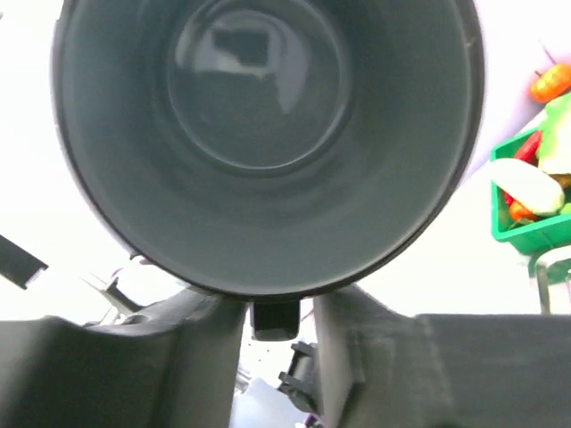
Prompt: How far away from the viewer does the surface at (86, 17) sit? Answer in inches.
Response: Somewhere near 2.9 in.

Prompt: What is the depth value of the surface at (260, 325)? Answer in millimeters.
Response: That's 115 mm.

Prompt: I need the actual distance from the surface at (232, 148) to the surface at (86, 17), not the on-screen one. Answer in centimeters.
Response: Approximately 5.5 cm.

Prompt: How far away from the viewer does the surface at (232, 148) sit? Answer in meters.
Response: The camera is 0.119 m from the surface at (232, 148).

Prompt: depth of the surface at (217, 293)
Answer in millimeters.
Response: It's 86 mm away.

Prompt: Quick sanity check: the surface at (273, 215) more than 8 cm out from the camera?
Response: Yes

